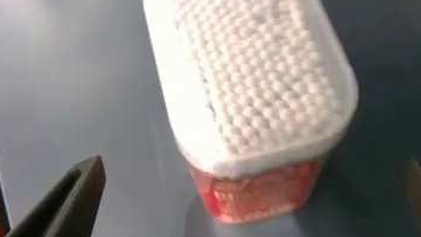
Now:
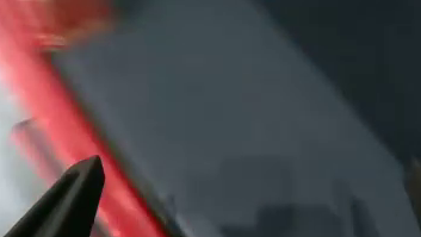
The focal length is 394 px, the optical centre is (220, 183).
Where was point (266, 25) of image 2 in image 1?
out of view
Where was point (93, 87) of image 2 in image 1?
out of view
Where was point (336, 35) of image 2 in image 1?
out of view
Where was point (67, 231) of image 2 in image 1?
on the gripper
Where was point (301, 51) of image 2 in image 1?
out of view
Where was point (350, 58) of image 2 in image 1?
out of view
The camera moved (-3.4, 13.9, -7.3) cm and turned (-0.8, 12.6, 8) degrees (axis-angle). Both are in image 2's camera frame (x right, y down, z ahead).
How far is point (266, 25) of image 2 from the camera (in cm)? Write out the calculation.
Same point in image 1: out of view, so can't triangulate
Estimated depth ~ 26.7 cm
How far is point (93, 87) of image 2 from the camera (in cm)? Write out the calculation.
Same point in image 1: out of view, so can't triangulate
Estimated depth ~ 23.7 cm
